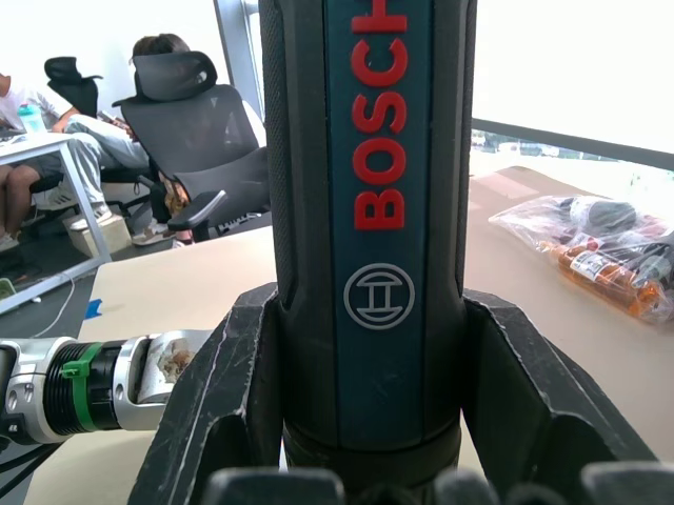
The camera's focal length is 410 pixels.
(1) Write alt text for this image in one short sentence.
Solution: A gripper's dark jaws around a black and teal Bosch tool, with people sitting in the background.
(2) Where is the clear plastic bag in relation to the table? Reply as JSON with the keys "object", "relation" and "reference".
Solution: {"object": "clear plastic bag", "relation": "on", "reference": "table"}
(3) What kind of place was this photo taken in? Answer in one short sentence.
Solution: It looks like a bright office or workshop with large windows, tables and office chairs.
(4) does the camera sit more than 13 cm from the point seen at 377,125
Write 1 for yes and 0 for no.
Solution: 0
